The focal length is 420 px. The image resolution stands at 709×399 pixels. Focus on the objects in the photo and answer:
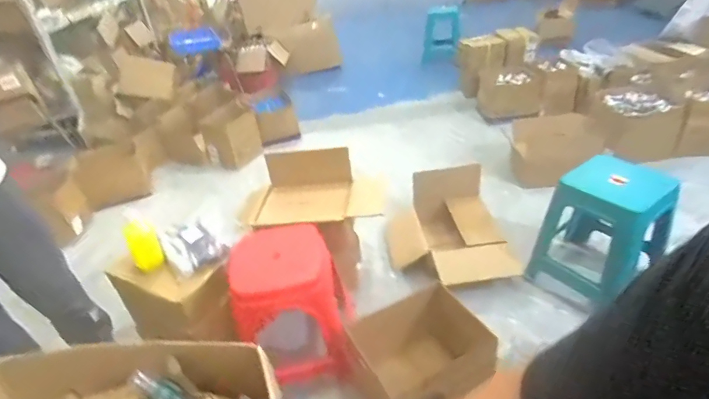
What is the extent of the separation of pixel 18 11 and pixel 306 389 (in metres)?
2.36

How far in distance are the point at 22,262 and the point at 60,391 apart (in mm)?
376

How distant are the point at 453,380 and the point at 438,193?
89.5 centimetres

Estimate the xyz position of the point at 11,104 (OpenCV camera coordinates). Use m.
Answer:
(-1.701, -0.473, 2.071)

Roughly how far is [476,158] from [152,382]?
5.826ft

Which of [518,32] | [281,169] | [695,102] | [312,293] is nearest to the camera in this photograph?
[312,293]

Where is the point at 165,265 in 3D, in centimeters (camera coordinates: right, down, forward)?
(-57.3, 19.9, 127.0)

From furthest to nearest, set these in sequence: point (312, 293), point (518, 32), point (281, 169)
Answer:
1. point (518, 32)
2. point (281, 169)
3. point (312, 293)

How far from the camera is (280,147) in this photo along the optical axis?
2538 millimetres

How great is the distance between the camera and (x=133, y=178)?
2.12 meters

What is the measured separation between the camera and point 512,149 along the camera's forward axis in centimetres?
206.2

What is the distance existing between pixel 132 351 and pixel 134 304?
0.30 metres

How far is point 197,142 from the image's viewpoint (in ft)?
7.55

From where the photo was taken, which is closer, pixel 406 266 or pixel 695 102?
pixel 406 266

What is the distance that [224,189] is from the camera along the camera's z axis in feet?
6.67

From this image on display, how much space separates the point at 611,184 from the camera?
1313 millimetres

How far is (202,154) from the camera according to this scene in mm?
2400

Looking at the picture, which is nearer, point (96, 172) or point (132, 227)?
point (132, 227)

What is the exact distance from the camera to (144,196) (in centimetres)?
209.1

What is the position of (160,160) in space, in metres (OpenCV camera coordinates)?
(-1.149, -0.229, 2.468)

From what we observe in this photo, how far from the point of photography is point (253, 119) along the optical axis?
7.938 feet

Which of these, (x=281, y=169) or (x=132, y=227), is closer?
(x=132, y=227)

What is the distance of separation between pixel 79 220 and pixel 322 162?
127.7 centimetres
